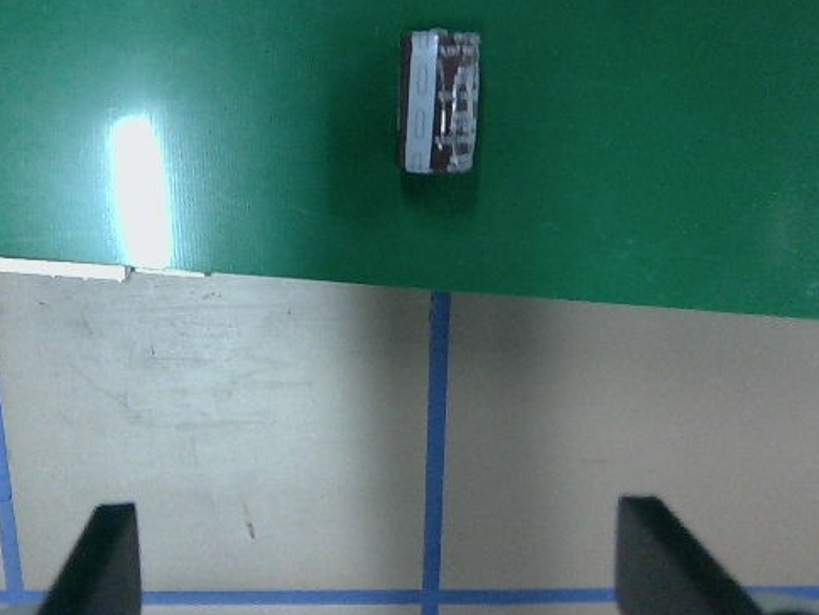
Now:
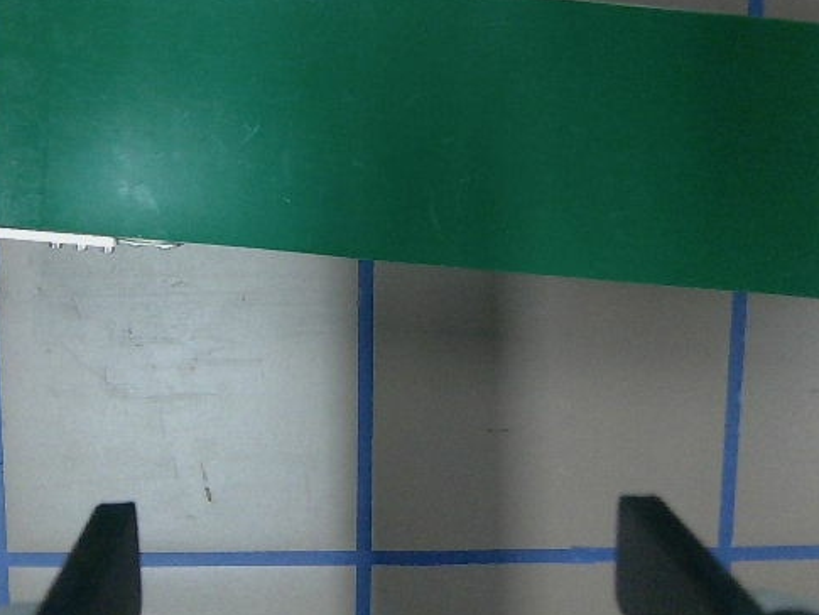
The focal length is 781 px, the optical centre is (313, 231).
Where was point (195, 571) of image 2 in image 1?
[237, 611]
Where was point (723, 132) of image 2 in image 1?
out of view
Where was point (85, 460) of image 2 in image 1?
[106, 494]
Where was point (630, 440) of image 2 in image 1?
[752, 471]
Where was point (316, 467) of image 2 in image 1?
[377, 501]
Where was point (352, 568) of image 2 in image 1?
[416, 608]
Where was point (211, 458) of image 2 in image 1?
[254, 492]
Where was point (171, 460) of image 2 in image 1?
[206, 494]
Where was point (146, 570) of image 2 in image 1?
[181, 609]
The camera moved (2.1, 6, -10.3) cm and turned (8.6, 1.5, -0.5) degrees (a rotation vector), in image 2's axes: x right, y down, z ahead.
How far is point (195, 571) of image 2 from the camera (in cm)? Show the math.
Match in image 1: (237, 611)
Lens distortion: small
With the camera's turn undone = (237, 611) rotated by (-8.6, -1.5, 0.5) degrees = (204, 769)
Disparity in y = 769 - 571 = 198 px
Pixels from centre = 769 - 231 = 538 px
Depth = (focal length * move down - pixels from centre * move ahead) / disparity = (781 * 6 - 538 * (-10.3)) / 198 = (4686 - (-5541.4)) / 198 = 10227.4 / 198 = 51.7 cm
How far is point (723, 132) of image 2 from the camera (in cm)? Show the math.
Match in image 1: out of view, so can't triangulate
Estimated depth ~ 42.7 cm
